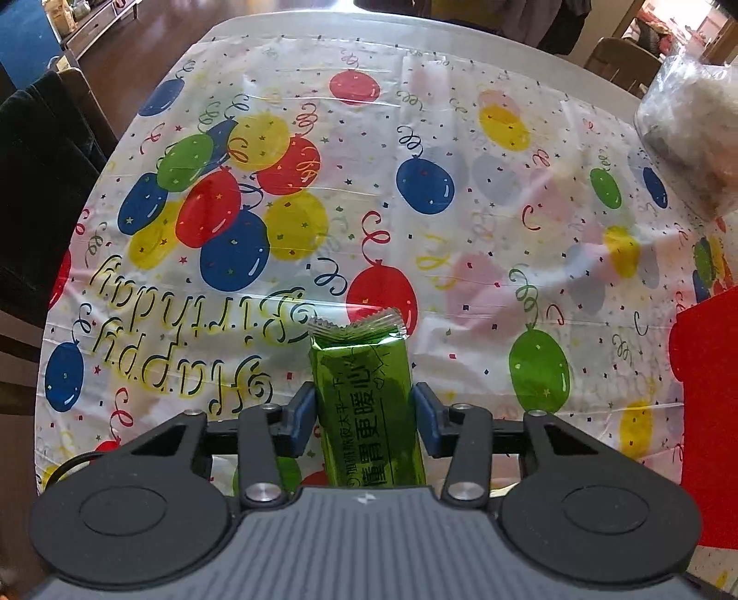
Q1. What's the depth of point (x=151, y=189) in this frame? (Unit: cm) A rough figure will do.
A1. I'd say 20 cm.

Q2. What's the depth of point (x=215, y=275) in this frame? (Unit: cm) A rough figure will do.
A2. I'd say 18 cm.

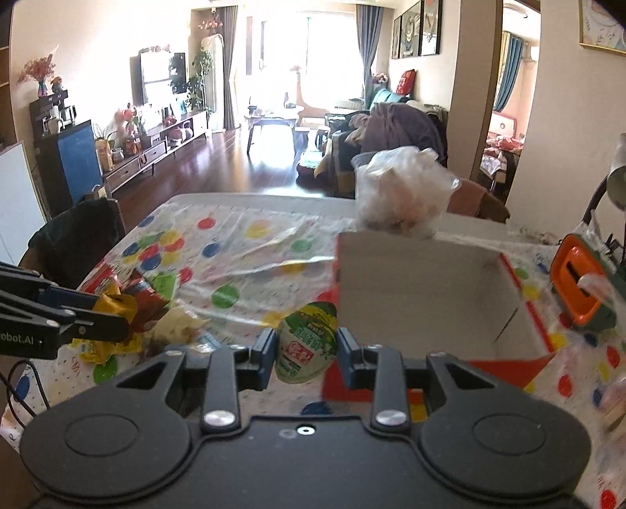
Q3. What's the depth of point (x=171, y=174) in this frame? (Unit: cm) A rough figure will do.
A3. I'd say 304 cm.

Q4. What's the depth of point (x=262, y=151) in this frame? (Unit: cm) A rough figure will do.
A4. I'd say 362 cm.

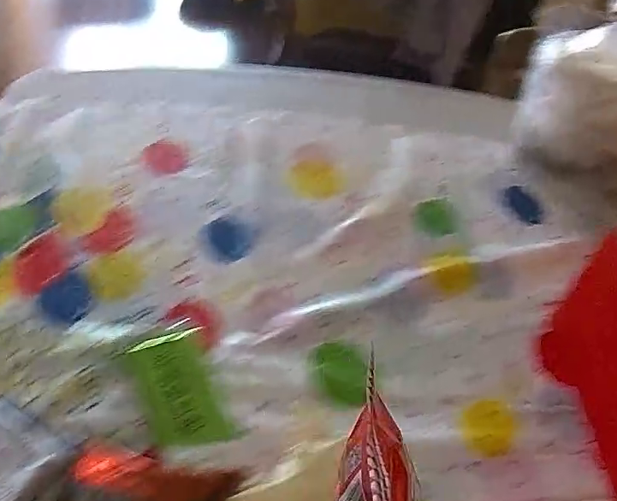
Q5. What's the depth of point (x=336, y=91) in this frame? (Unit: cm) A rough figure will do.
A5. I'd say 67 cm.

Q6. What's the depth of point (x=615, y=194) in this frame? (Unit: cm) A rough figure will do.
A6. I'd say 60 cm.

